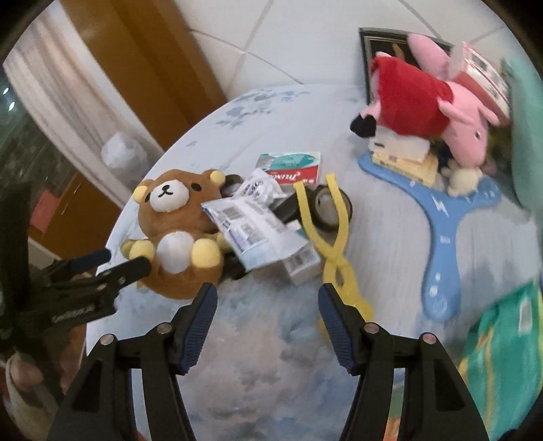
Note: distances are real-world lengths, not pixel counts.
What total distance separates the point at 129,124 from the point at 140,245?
53.06 inches

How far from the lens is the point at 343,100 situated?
386 mm

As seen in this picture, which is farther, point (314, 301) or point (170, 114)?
point (170, 114)

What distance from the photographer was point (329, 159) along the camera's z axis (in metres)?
0.31

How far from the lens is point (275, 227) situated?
20.8cm

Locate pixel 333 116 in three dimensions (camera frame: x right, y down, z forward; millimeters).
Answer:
(134, -233, 362)

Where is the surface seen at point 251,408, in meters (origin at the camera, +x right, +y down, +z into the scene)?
(-0.017, 0.197, 0.171)

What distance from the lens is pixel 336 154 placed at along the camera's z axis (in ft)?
1.01

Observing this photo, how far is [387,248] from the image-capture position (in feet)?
0.70

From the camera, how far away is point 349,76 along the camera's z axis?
0.41 m

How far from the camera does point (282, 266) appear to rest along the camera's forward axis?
247mm

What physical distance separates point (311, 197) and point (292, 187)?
0.168ft

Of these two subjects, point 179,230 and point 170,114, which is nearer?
point 179,230

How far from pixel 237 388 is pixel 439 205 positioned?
1.099 feet

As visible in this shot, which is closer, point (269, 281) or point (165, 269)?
point (165, 269)

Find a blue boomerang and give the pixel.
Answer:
(445, 237)

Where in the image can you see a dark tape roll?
(326,207)

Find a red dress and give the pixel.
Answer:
(428,98)

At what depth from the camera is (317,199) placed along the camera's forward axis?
23.0 centimetres

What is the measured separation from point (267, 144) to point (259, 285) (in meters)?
0.26
